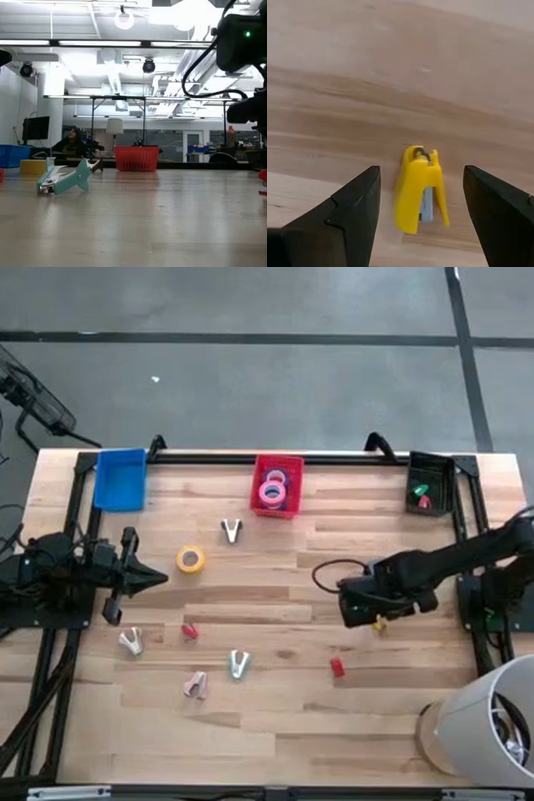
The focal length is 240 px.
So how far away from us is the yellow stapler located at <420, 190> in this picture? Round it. approximately 10cm
